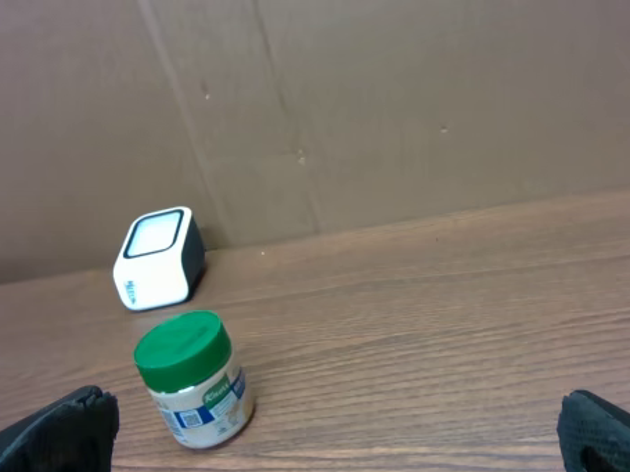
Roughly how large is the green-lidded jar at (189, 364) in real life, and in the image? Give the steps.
Real size ~ 10.0 cm
Edge pixels: (167, 320), (226, 439)
Size in the image = sqrt((226 - 167)**2 + (439 - 320)**2) = 133 px
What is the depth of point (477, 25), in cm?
51.0
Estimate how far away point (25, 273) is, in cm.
78.9
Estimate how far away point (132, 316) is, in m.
0.56
